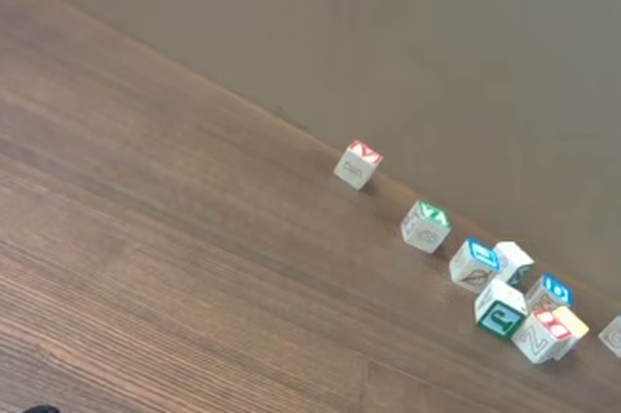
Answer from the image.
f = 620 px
Suppose the white digit cube at (425, 221) moved straight down the image without any sideways drift. Would it end up in the right half of the frame? -> yes
Suppose the white digit cube at (425, 221) gets flicked horizontally so it crosses the whole picture before leaving. Does it go right or left? -> left
Scanning the photo from top to bottom, do you reach the white digit cube at (425, 221) after the blue-faced cube at (498, 303)? -> no
